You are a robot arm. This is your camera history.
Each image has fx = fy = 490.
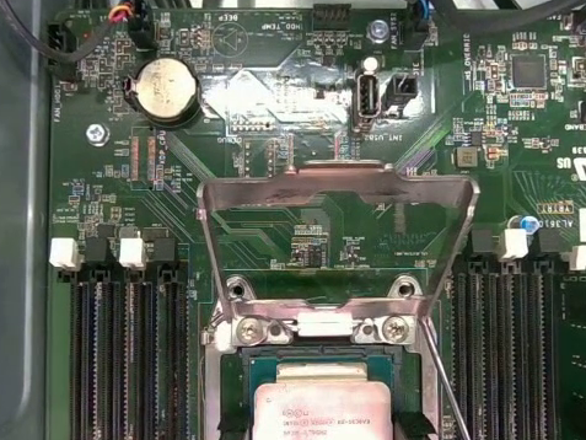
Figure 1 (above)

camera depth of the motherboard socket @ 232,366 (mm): 157
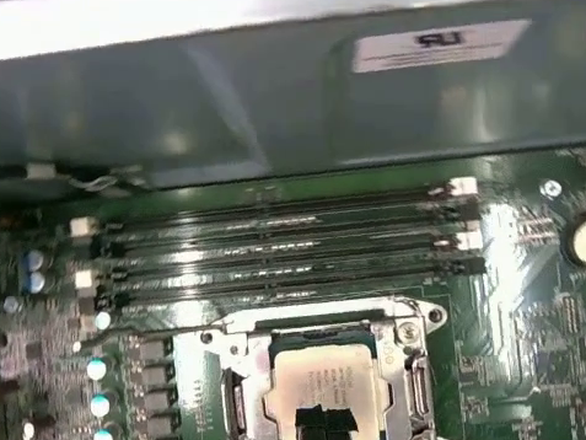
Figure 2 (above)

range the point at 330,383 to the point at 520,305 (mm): 84
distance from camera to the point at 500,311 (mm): 197
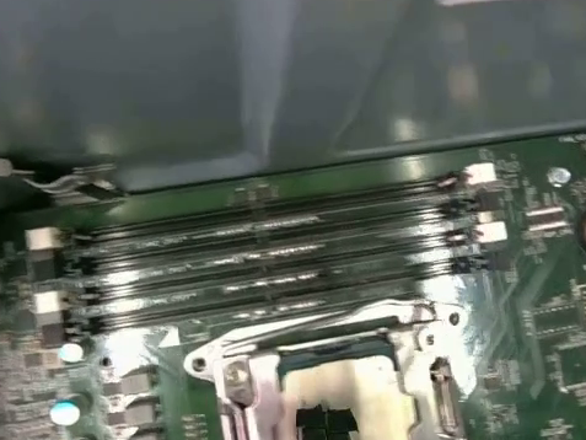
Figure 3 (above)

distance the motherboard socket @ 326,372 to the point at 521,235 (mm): 93
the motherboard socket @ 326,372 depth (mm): 167
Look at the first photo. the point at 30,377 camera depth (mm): 151
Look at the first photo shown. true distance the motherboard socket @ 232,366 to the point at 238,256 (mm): 36
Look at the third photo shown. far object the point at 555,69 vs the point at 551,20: point at 555,69
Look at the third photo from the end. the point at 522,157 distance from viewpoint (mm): 166
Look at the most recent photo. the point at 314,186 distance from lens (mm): 182
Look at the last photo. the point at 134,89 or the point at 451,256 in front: point at 134,89
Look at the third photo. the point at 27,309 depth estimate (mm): 169
